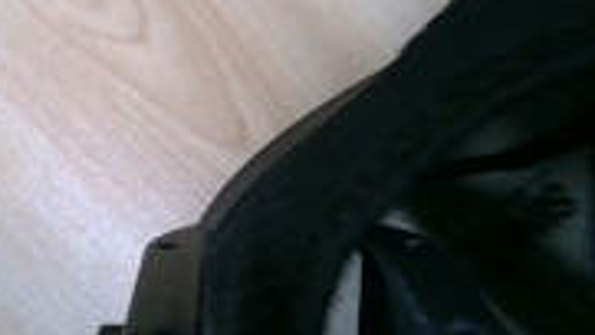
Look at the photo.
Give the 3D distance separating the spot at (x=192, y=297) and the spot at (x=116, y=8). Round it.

12 centimetres

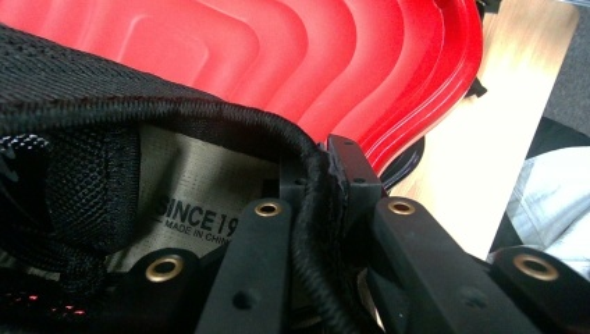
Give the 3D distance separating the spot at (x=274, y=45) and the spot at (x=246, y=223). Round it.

12 centimetres

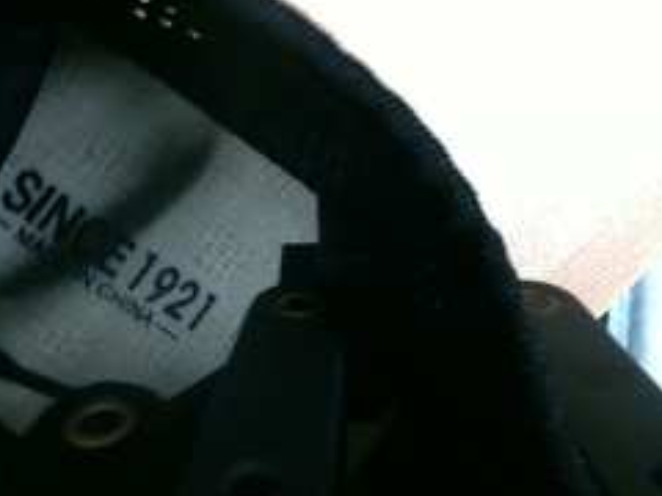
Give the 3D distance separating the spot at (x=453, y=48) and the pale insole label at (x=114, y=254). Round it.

10 centimetres

